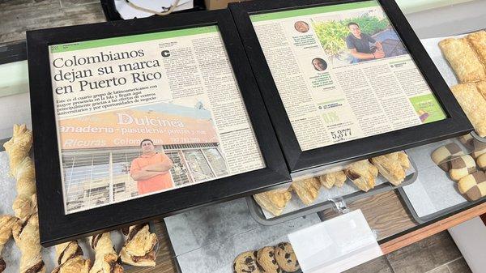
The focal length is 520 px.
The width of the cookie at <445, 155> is 2 in.
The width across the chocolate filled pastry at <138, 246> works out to 2 in.
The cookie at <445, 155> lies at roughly 41 in from the camera.
